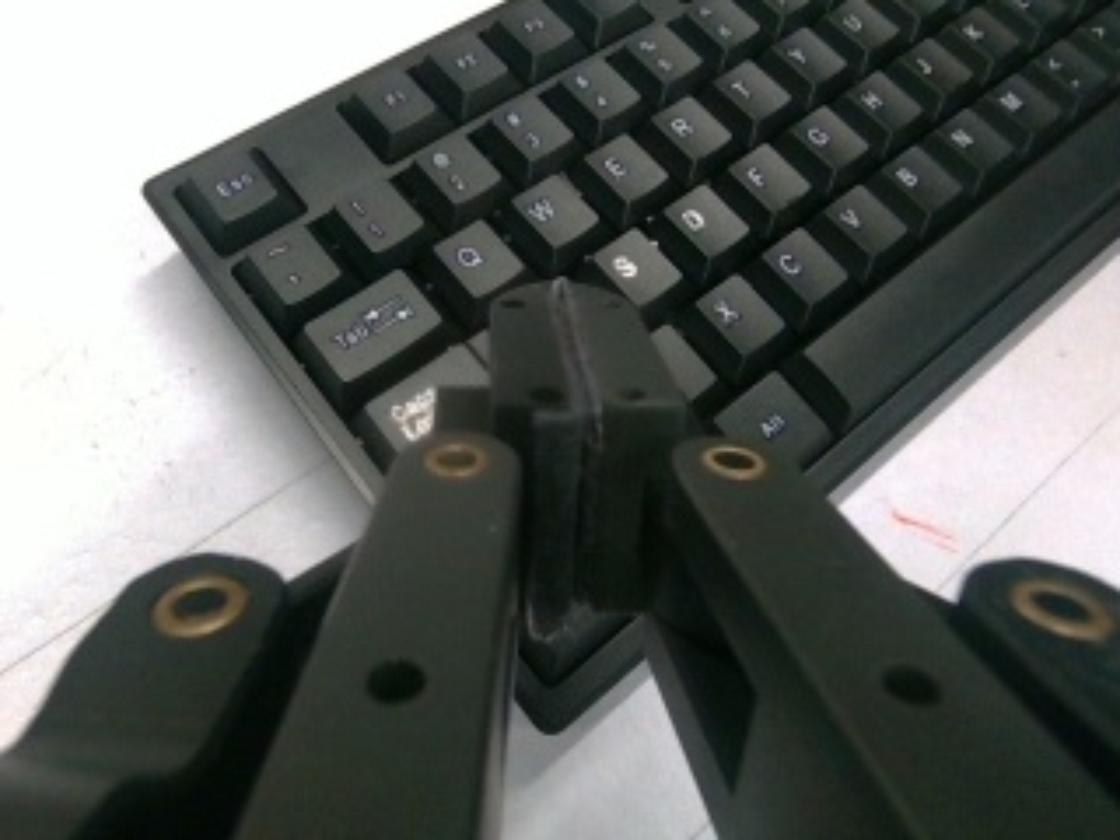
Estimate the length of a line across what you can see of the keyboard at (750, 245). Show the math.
Physical size ≈ 19.4 cm
Edge pixels: (184, 250), (1108, 243)
Size in the image = √((1108 - 184)² + (250 - 243)²) = 924 px
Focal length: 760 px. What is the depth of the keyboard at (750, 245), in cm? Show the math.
Depth = focal length × physical size / size in the image = 760 × 19.4 / 924 = 16.0 cm
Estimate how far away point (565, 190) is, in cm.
15.1
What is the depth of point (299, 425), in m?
0.149
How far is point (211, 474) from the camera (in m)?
0.143
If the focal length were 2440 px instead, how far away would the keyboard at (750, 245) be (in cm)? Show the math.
Depth = focal length × physical size / size in the image = 2440 × 19.4 / 924 = 51.2 cm
